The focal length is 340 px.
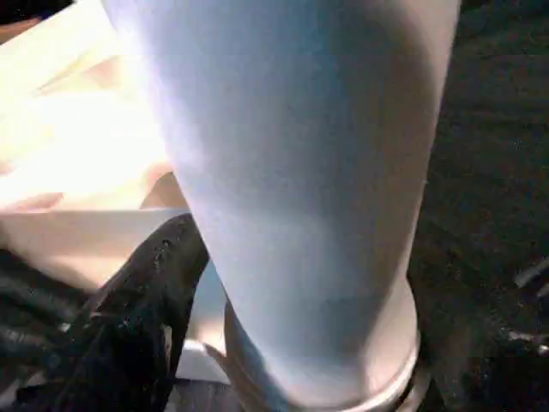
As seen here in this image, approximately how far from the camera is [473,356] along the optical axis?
0.063 metres

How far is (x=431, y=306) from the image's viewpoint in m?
0.073

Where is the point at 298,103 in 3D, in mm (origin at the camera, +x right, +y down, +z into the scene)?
(3, -13, 42)

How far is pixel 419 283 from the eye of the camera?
75mm

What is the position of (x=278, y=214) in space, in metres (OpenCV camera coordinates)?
(0.001, 0.001, 0.054)

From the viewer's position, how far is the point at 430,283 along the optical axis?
7.3cm

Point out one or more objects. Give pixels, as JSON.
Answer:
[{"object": "corner socket", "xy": [327, 378]}]

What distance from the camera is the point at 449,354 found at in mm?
68

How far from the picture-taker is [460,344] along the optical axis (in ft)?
0.216

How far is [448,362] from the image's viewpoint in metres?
0.068

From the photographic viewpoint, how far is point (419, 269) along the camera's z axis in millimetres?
76
